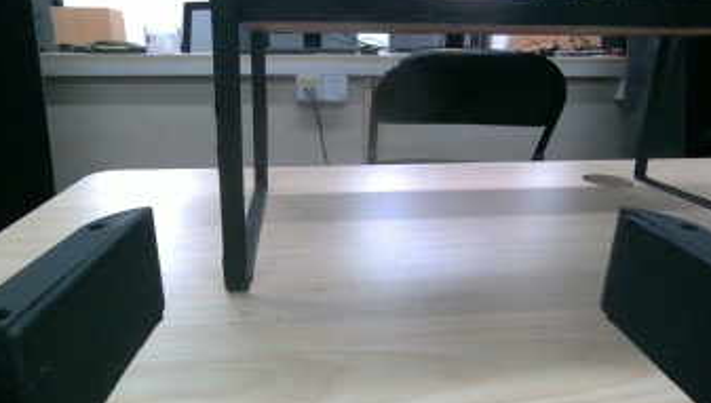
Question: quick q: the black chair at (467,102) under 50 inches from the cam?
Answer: yep

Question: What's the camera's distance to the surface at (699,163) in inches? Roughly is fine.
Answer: around 23 inches

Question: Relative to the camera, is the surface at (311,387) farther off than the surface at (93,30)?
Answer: nope

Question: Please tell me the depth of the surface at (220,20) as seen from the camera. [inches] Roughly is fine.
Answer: around 7 inches

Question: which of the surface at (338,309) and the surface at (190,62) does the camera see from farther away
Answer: the surface at (190,62)

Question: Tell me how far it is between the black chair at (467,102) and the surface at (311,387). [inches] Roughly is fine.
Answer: around 37 inches

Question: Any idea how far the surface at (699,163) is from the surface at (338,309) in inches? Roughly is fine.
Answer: around 22 inches

